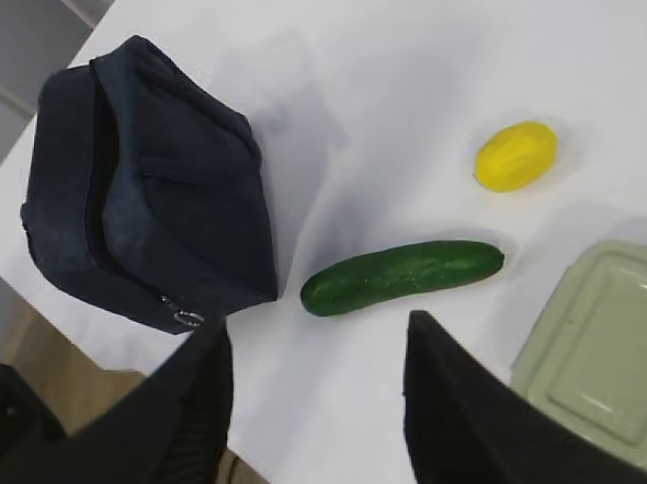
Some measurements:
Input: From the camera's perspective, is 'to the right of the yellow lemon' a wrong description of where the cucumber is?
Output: yes
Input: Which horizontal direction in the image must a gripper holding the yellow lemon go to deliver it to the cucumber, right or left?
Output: left
